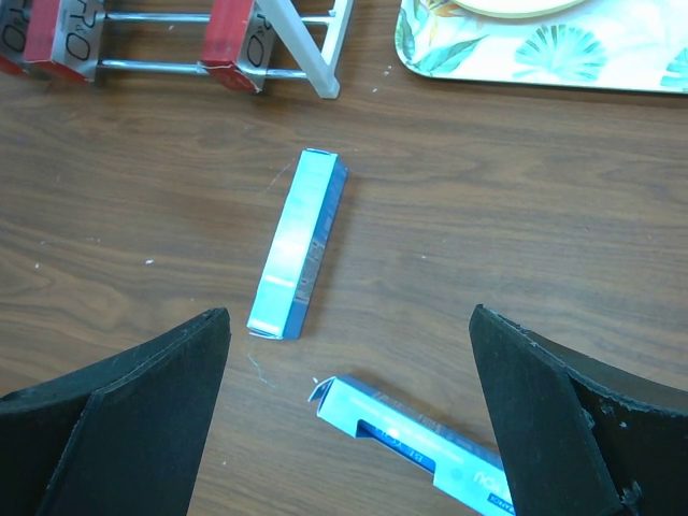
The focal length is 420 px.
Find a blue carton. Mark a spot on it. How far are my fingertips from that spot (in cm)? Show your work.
Where the fingertips would meet: at (348, 315), depth ≈ 14.9 cm
Blue carton: at (295, 257), depth ≈ 34.5 cm
Forward = object depth - fingertip depth = 34.5 - 14.9 = 19.6 cm
Right of the fingertips ≈ -4.5 cm
Down from the fingertips ≈ -2.4 cm
Straight-line distance = √(forward² + right² + down²) = √(19.6² + (-4.5)² + (-2.4)²) = 20.3 cm
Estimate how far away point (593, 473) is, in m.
0.074
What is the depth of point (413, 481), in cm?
32.6
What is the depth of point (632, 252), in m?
0.315
